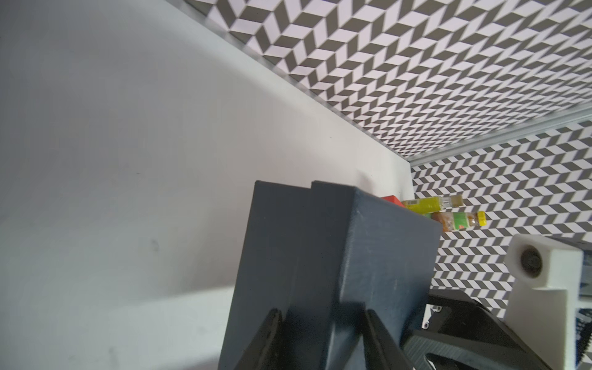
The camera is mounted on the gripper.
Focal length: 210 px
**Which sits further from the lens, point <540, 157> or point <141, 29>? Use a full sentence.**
Between point <141, 29> and point <540, 157>, the one lying at greater depth is point <540, 157>.

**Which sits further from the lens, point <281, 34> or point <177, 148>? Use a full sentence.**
Between point <177, 148> and point <281, 34>, the one lying at greater depth is point <281, 34>.

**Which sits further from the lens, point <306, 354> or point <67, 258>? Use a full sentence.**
Between point <67, 258> and point <306, 354>, the one lying at greater depth is point <67, 258>.

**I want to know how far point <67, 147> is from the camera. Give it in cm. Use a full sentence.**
Point <67, 147> appears at a camera distance of 15 centimetres.

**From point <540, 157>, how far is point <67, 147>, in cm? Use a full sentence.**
The estimated distance from point <67, 147> to point <540, 157> is 98 centimetres.

